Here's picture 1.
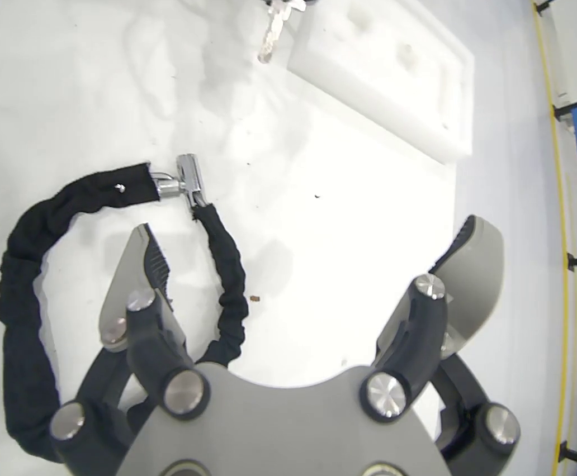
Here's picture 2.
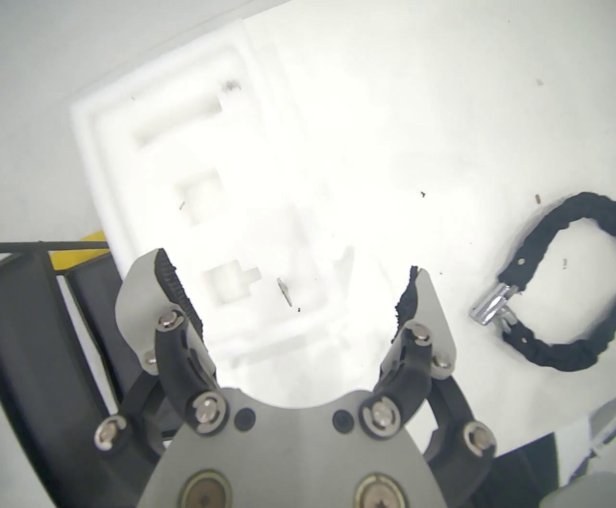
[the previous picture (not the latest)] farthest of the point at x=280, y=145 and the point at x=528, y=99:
point at x=528, y=99
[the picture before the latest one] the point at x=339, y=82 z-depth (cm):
30.2
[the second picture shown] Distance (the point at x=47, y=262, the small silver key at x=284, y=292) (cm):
67.2
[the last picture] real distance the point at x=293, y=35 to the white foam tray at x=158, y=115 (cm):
16.9
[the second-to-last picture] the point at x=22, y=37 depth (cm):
19.2
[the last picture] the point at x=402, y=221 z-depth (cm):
25.6
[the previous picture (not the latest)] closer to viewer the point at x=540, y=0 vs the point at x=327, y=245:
point at x=327, y=245
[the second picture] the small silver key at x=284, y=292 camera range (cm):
21.4
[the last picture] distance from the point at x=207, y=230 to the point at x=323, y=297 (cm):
12.7
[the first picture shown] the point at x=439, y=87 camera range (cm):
36.6
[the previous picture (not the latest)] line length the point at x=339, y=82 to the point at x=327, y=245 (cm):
19.6
